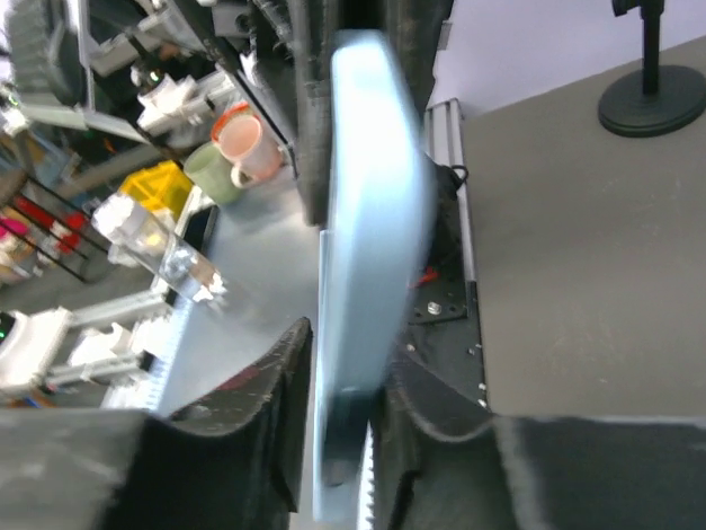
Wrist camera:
Input: What's the camera's distance to the surface at (464, 353)?
(A) 94.2 cm
(B) 46.4 cm
Output: (B) 46.4 cm
Input: Estimate the extra distance from the camera to the surface at (526, 27) compared with the surface at (565, 330).
(A) 19.3 cm
(B) 80.1 cm
(C) 39.3 cm
Output: (A) 19.3 cm
Input: which of the surface at (18, 299) and the surface at (77, 319) does the camera see from farther away
(A) the surface at (18, 299)
(B) the surface at (77, 319)
Output: (A) the surface at (18, 299)
Input: The surface at (107, 268) is how far from the camera?
(A) 419.3 cm
(B) 269.4 cm
(C) 652.6 cm
(D) 1015.7 cm
Output: (B) 269.4 cm
Input: Let me know the depth of the surface at (562, 241).
(A) 11.2 cm
(B) 48.6 cm
(C) 23.4 cm
(D) 101.0 cm
Output: (B) 48.6 cm
Input: How far do you reckon the surface at (526, 27) is from the surface at (107, 268)?
(A) 274.0 cm
(B) 394.1 cm
Output: (A) 274.0 cm
